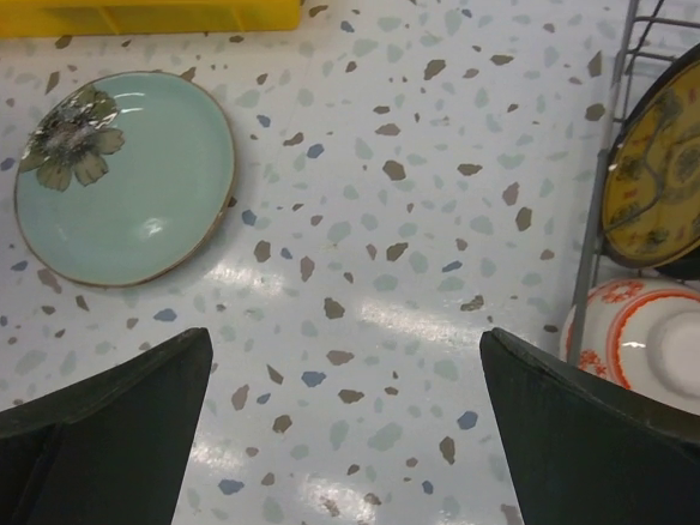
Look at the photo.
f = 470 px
Should the operator aim the camera further left or right to push the pale green flowered plate near (126,177) out of the frame sooner?
Right.
If the pale green flowered plate near (126,177) were dragged vertically to the bottom of the photo, would the bottom-right quarter contain it?
No.
